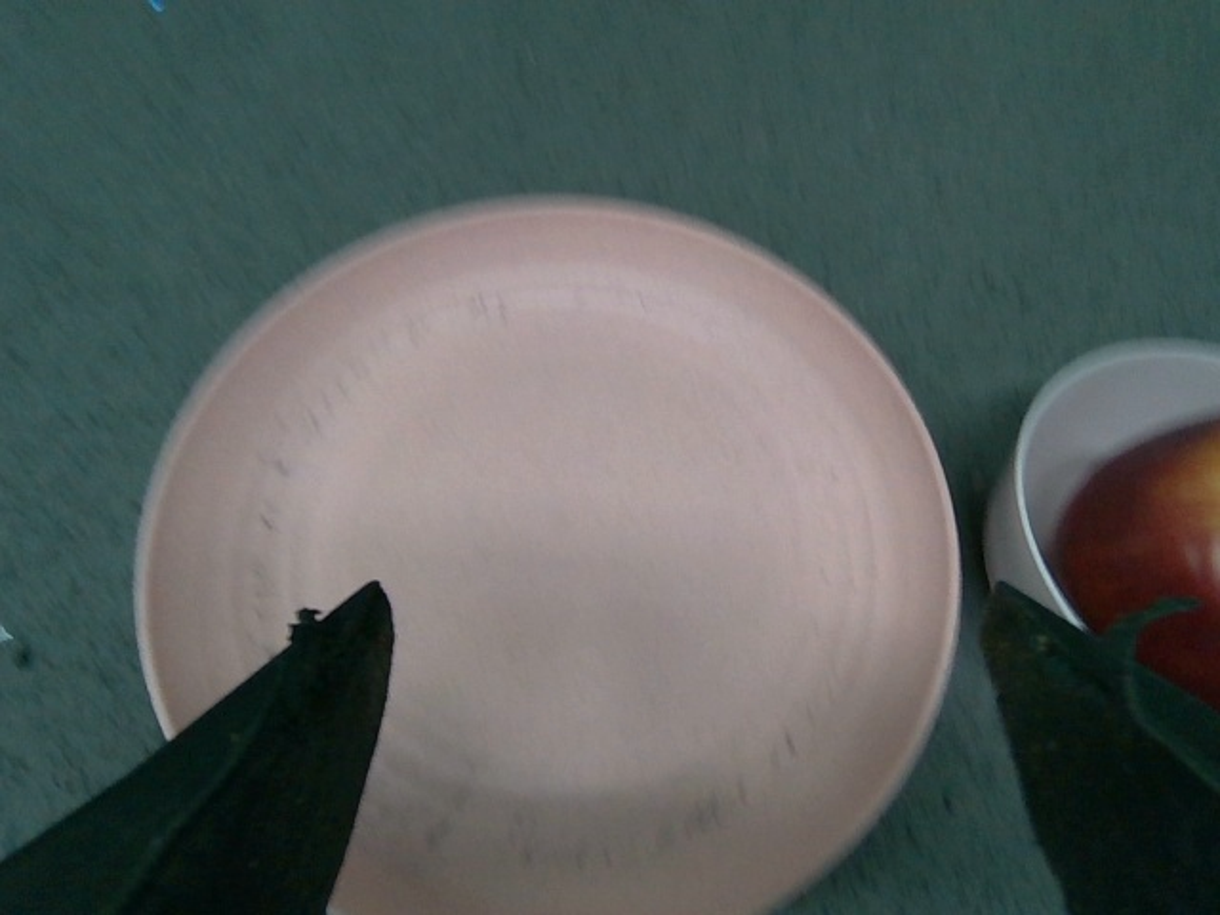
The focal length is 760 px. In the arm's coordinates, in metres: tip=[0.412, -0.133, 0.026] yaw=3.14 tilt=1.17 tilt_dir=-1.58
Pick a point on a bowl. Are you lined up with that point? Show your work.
Bowl: pixel (1129, 391)
Going straight down, the gripper lands at: (627, 817)
Error right in the picture: about 0.156 m
Error up in the picture: about 0.116 m
Picture right, in the arm's axes = (cos(yaw), sin(yaw)) = (cos(3.14), sin(3.14)) = (-1.000, 0.002)
Picture up, in the arm's axes = (-sin(yaw), cos(yaw)) = (-0.002, -1.000)
Move = error right * picture right + error up * picture up = 0.156 * (-1.000, 0.002) + 0.116 * (-0.002, -1.000) = (-0.156, -0.116) m
New position = tip + move = (0.412, -0.133) + (-0.156, -0.116) = (0.256, -0.249) m
Length of the move = sqrt((-0.156)^2 + (-0.116)^2) = 0.194 m
Lined up (within 0.02 m)? 0.194 >= 0.02, so no
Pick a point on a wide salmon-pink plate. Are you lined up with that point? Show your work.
Wide salmon-pink plate: pixel (633, 481)
Going straight down, the gripper lands at: (627, 817)
Error right in the picture: about 0.002 m
Error up in the picture: about 0.099 m
Picture right, in the arm's axes = (cos(yaw), sin(yaw)) = (cos(3.14), sin(3.14)) = (-1.000, 0.002)
Picture up, in the arm's axes = (-sin(yaw), cos(yaw)) = (-0.002, -1.000)
Move = error right * picture right + error up * picture up = 0.002 * (-1.000, 0.002) + 0.099 * (-0.002, -1.000) = (-0.002, -0.099) m
New position = tip + move = (0.412, -0.133) + (-0.002, -0.099) = (0.410, -0.232) m
Length of the move = sqrt((-0.002)^2 + (-0.099)^2) = 0.099 m
Lined up (within 0.02 m)? 0.099 >= 0.02, so no
